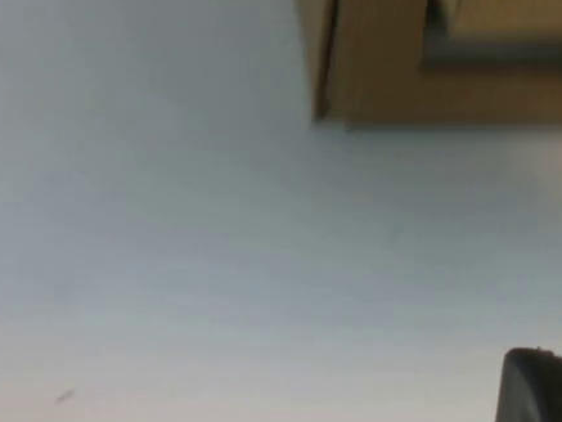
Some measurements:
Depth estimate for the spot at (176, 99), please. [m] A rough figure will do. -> I'd estimate 0.44 metres.
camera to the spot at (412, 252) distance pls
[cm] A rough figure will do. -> Maybe 35 centimetres.
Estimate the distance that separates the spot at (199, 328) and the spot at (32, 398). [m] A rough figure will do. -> Close to 0.07 metres.
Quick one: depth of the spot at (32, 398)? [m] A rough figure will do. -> About 0.27 metres.
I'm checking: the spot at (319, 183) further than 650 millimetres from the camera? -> nope
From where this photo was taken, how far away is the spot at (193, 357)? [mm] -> I'd say 296 millimetres.
